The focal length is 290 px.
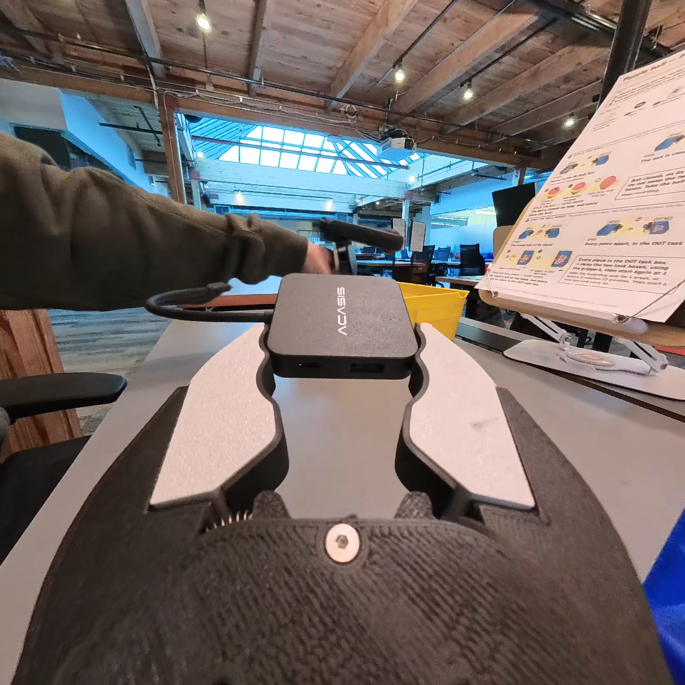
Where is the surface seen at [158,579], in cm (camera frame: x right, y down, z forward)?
(-2.9, 3.8, 4.5)

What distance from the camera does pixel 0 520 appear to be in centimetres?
20.6

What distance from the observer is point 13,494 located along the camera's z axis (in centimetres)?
22.6

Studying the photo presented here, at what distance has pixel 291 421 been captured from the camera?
0.300m

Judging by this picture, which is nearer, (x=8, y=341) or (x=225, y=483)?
(x=225, y=483)

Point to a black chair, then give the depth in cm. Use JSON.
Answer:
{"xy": [55, 392], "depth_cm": 36.7}

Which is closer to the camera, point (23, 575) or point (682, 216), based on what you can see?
point (23, 575)

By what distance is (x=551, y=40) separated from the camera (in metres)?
3.587

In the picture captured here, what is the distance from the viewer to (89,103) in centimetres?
462.3

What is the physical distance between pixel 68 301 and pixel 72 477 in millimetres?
212

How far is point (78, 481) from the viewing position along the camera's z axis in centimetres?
21.7

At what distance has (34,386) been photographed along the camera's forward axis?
1.230 ft

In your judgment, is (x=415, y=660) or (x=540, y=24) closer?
(x=415, y=660)

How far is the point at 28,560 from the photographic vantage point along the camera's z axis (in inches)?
6.34

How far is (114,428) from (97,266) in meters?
0.177

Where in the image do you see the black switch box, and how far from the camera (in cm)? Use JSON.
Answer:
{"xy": [339, 319], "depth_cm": 12.2}

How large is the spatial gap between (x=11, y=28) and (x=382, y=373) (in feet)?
19.543

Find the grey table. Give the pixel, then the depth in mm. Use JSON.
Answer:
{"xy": [341, 437], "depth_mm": 276}

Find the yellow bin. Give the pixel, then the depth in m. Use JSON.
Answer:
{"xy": [434, 307], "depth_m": 0.519}

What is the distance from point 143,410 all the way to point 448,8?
4.888 meters

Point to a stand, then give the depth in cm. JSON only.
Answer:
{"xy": [588, 360], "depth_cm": 45.9}

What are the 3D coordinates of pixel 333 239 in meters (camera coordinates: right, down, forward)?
(-0.015, -0.159, 0.442)
